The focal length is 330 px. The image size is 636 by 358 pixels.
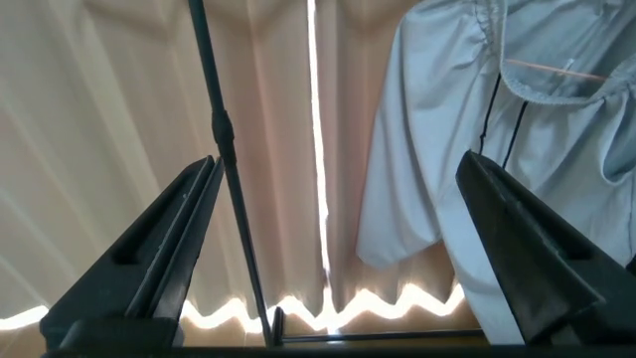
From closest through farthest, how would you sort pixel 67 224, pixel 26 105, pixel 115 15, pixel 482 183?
pixel 482 183 → pixel 115 15 → pixel 26 105 → pixel 67 224

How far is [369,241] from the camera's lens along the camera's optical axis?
0.91 metres

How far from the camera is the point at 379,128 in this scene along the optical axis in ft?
2.33

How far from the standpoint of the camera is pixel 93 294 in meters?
0.09

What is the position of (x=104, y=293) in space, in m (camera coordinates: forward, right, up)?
(0.089, -0.056, -0.031)

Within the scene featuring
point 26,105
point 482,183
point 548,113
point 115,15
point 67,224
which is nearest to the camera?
point 482,183

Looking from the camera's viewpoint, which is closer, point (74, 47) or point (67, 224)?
point (74, 47)

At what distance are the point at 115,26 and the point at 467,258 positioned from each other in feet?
2.61

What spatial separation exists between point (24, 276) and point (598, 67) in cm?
159.8

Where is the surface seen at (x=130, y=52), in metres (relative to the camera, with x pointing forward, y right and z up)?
(0.633, -0.352, 0.245)

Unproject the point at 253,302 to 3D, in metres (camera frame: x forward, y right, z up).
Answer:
(1.114, -0.201, -0.419)

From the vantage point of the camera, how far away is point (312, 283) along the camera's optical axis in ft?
3.51

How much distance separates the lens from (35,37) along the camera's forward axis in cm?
64.8

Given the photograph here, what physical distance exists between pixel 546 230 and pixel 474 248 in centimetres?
58.1

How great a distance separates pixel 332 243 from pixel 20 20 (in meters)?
0.84

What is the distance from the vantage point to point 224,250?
1015 mm

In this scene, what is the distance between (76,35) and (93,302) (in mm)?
732

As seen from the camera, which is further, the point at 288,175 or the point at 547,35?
the point at 288,175

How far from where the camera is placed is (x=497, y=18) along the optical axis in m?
0.45

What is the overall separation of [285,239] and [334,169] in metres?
0.36

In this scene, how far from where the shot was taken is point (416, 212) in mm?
722

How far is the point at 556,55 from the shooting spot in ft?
1.51

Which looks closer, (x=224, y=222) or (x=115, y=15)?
(x=115, y=15)
